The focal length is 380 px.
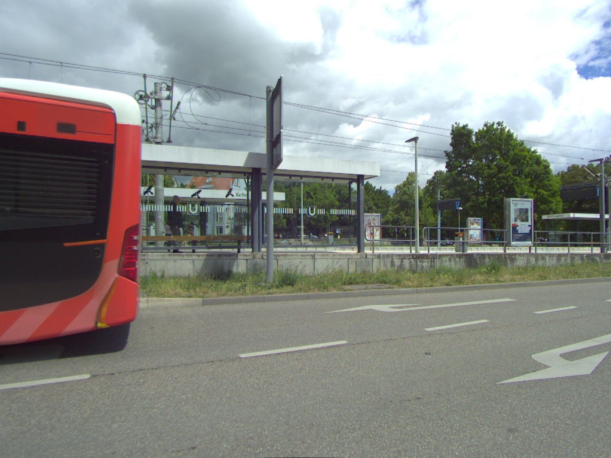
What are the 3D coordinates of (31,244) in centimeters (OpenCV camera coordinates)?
(-292, 16, 398)

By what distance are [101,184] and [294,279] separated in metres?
5.83

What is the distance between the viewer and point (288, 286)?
8561mm

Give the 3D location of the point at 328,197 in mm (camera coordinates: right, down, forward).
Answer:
(2965, -3849, 47456)

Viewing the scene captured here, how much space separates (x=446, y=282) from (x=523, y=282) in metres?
2.76

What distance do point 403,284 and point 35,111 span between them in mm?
8095

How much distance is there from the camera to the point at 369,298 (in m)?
8.13

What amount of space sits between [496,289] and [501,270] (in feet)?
10.1

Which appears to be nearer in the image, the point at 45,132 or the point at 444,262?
the point at 45,132

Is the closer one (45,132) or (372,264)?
(45,132)

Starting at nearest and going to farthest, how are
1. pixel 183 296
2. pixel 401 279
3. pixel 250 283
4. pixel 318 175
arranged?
pixel 183 296, pixel 250 283, pixel 401 279, pixel 318 175

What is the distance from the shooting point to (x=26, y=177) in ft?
13.2

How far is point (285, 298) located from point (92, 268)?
14.4 ft

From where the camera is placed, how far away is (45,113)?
12.9 feet

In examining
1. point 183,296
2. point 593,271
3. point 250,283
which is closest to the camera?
point 183,296

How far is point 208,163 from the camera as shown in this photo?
10530 mm

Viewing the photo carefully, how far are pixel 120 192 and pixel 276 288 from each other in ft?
15.2

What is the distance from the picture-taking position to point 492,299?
853 centimetres

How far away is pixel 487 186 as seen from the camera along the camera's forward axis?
39.4 meters

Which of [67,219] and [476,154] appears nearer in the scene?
[67,219]

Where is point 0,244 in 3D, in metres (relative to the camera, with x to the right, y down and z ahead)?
(-3.17, 0.15, 3.88)

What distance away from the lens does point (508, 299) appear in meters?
8.44

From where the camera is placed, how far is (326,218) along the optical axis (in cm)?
4843
